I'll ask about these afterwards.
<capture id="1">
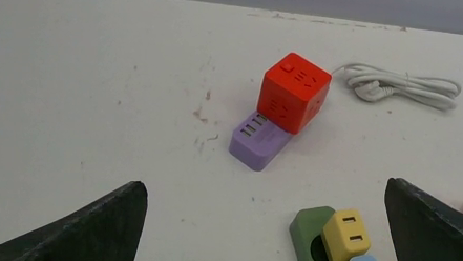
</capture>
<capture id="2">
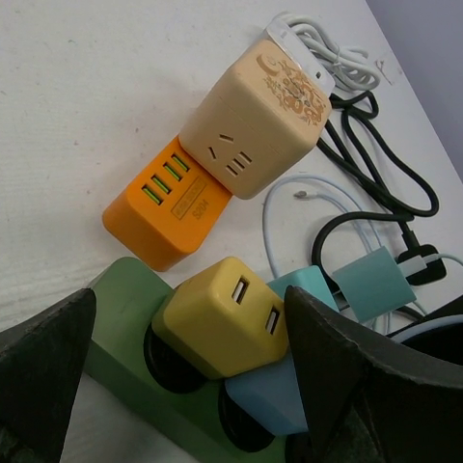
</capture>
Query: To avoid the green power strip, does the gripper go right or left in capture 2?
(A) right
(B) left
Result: A
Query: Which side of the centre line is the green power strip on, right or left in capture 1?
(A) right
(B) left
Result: A
